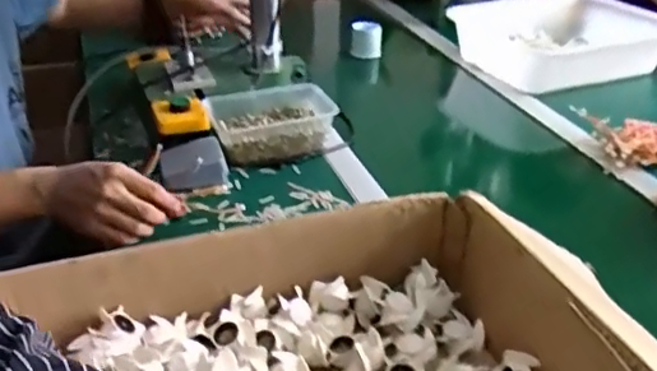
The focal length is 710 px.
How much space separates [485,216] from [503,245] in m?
0.029

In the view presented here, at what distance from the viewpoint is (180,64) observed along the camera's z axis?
110.2 centimetres

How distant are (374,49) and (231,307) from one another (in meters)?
0.878

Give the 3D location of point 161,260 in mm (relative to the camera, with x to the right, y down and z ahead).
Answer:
(-138, 62, 581)

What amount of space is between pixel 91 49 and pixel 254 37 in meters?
0.492

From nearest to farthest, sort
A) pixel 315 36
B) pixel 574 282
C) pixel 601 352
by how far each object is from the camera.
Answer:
pixel 601 352
pixel 574 282
pixel 315 36

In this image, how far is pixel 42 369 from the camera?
10.96 inches

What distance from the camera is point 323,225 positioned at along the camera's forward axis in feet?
2.053

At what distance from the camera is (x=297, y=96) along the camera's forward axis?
1.076m

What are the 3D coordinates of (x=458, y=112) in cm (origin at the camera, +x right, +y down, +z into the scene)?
(25.6, -14.3, 143.1)

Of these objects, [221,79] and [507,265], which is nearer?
[507,265]

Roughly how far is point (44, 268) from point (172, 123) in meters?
0.445

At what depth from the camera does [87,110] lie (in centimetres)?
124.5

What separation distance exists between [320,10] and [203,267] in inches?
62.30

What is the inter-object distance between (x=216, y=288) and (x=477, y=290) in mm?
235

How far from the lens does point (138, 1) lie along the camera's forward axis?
131.4 cm

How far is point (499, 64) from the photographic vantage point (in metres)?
1.464

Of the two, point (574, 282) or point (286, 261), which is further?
point (574, 282)

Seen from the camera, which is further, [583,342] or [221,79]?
[221,79]

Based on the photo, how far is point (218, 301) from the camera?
2.046ft

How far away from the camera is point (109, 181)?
0.769 m

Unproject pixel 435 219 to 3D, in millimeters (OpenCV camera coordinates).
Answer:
(99, 32, 666)

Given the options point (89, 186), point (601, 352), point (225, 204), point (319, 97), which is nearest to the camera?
point (601, 352)
